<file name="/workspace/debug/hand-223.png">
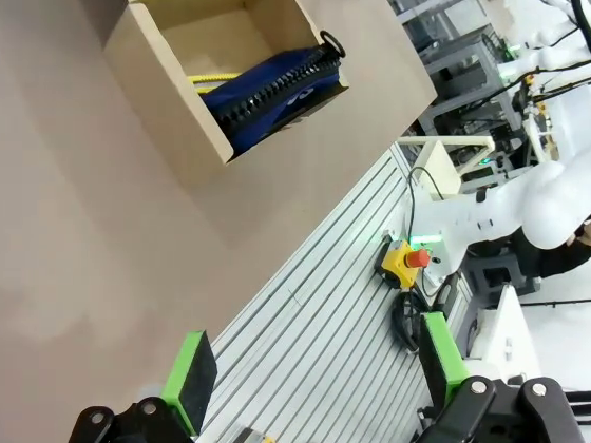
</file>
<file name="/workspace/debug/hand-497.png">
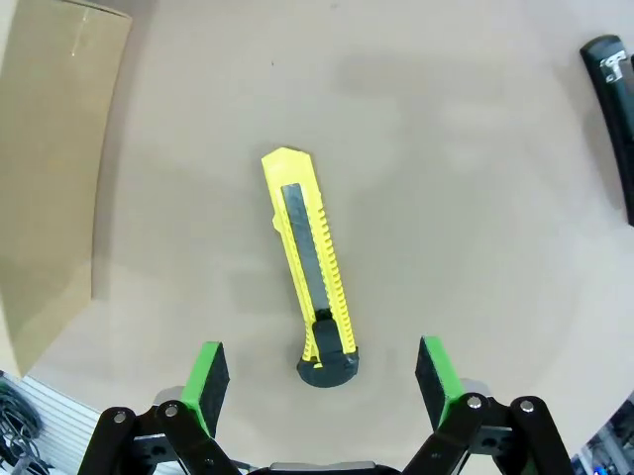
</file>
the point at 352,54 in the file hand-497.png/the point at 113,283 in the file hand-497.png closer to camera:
point at 352,54 in the file hand-497.png
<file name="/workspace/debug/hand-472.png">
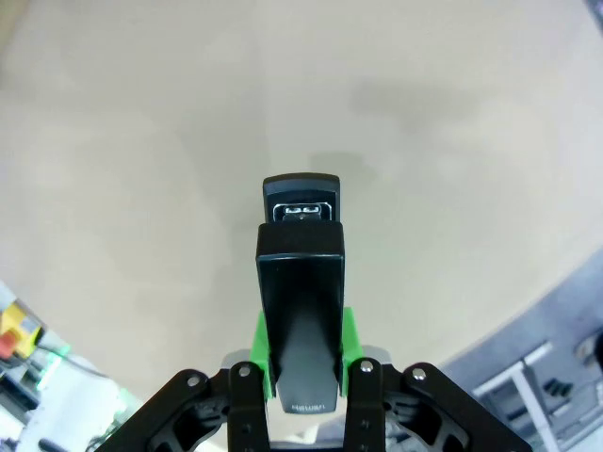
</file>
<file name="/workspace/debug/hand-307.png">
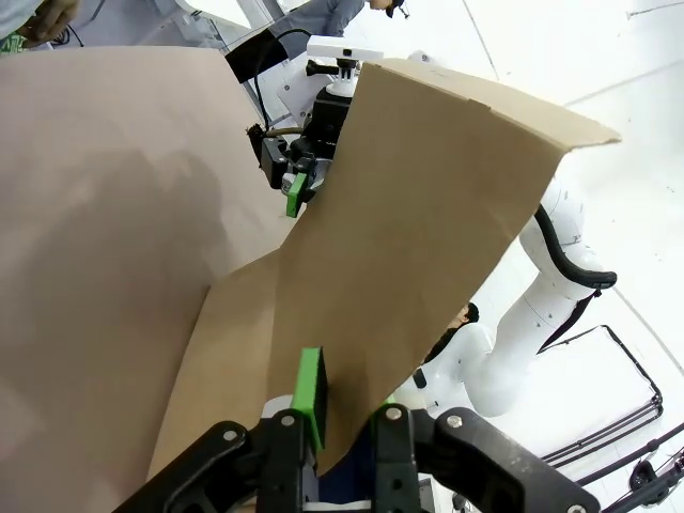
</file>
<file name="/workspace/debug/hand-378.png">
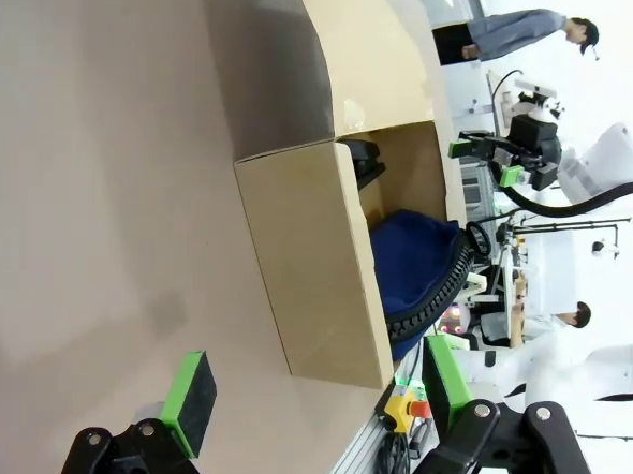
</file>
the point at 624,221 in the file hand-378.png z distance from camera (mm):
2144
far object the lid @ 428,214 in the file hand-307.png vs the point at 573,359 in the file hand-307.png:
point at 573,359 in the file hand-307.png
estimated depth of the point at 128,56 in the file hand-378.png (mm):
193
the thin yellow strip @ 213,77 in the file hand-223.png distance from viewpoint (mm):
431
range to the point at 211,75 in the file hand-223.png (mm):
430
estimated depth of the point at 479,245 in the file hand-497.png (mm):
183
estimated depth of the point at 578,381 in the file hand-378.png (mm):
622
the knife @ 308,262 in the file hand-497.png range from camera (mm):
185
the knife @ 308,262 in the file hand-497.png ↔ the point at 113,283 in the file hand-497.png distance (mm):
126
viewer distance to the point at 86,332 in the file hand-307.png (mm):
197
